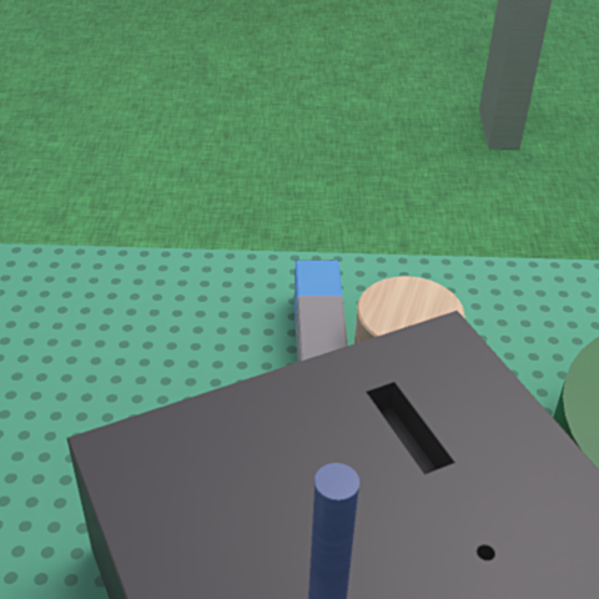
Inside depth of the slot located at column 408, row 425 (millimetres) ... 12 millimetres
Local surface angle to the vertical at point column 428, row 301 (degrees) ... 90°
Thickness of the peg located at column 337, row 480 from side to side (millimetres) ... 10 millimetres
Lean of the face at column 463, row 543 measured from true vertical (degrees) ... 90°
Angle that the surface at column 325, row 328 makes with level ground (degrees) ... 0°
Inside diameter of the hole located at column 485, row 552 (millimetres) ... 5 millimetres
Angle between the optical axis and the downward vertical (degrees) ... 48°
